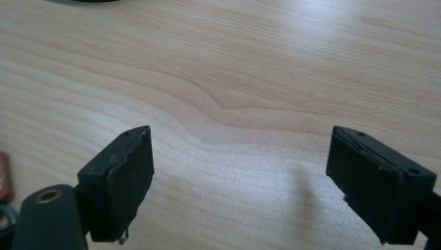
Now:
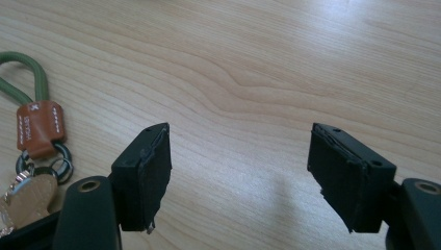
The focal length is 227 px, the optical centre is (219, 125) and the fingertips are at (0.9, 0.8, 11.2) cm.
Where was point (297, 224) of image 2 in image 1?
out of view
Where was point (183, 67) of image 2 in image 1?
[155, 90]
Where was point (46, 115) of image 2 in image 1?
out of view
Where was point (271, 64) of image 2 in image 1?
[259, 78]
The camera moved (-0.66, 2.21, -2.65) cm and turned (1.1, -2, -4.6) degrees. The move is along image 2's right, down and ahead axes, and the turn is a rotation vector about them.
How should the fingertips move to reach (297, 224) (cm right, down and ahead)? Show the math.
Same point in image 1: out of view, so can't triangulate
Depth: about 12.2 cm
Right of the camera = (x - centre x) * depth / focal length = (297 - 219) * 12.2 / 227 = 4.2 cm
Down from the camera = (y - centre y) * depth / focal length = (224 - 125) * 12.2 / 227 = 5.3 cm
From the fingertips = (right, down, depth) - fingertips = (4.2, 5.3, 12.2) - (0.9, 0.8, 11.2) = (3.3, 4.5, 1.0) cm
Between the fingers? no
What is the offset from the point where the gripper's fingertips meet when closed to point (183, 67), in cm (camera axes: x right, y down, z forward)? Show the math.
Same point in image 1: (155, 90)
Lens distortion: small
Without the rotation = (155, 90) rotated by (-1.1, 2, 4.6) degrees = (166, 90)
Shift in y = 90 - 67 = 23 px
Pixels from centre = 90 - 125 = -35 px
Depth = (focal length * move down - pixels from centre * move ahead) / shift = (227 * 2.21 - (-35) * (-2.65)) / 23 = (501.67 - 92.75) / 23 = 408.92 / 23 = 17.8 cm
Right of the camera = (x - centre x) * depth / focal length = (183 - 219) * 17.8 / 227 = -2.8 cm
Down from the camera = (y - centre y) * depth / focal length = (67 - 125) * 17.8 / 227 = -4.5 cm
From the fingertips = (right, down, depth) - fingertips = (-2.8, -4.5, 17.8) - (0.9, 0.8, 11.2) = (-3.7, -5.3, 6.6) cm
Between the fingers? no
